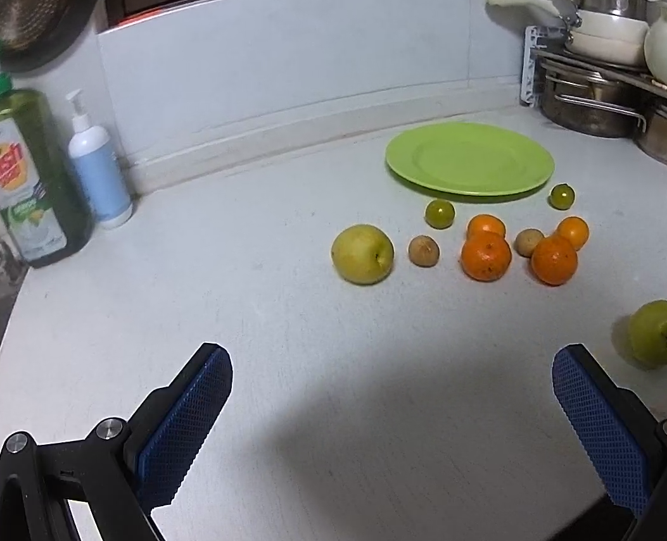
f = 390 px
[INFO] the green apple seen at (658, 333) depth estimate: 19.2 centimeters.
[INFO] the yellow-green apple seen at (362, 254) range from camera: 30.7 centimeters.
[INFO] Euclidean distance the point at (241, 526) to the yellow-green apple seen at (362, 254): 21.6 centimeters.
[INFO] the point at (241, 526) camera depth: 18.7 centimeters.
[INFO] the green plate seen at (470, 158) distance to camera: 48.5 centimeters.
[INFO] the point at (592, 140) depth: 52.0 centimeters.
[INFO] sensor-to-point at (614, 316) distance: 25.6 centimeters.
